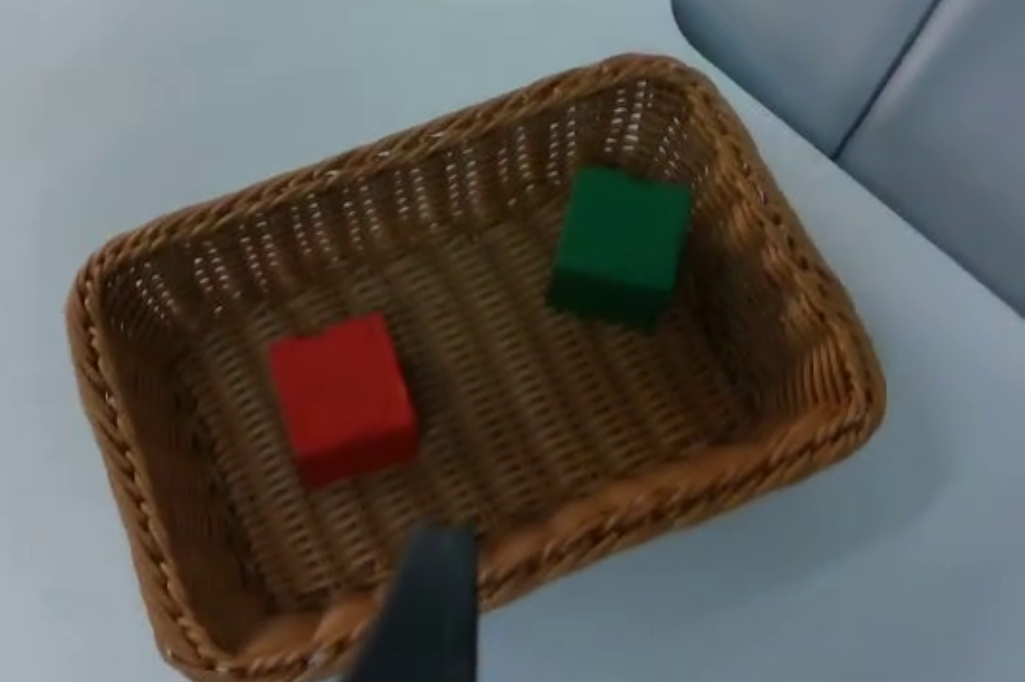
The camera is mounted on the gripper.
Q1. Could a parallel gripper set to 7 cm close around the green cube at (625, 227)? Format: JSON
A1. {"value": true}

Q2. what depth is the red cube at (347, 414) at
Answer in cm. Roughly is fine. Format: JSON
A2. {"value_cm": 45}

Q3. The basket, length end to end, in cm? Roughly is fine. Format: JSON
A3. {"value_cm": 29}

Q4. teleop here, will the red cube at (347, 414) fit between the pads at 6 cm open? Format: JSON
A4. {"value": true}

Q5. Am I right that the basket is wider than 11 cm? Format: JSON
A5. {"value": true}

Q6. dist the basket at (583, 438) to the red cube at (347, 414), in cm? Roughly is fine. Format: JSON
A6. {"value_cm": 11}

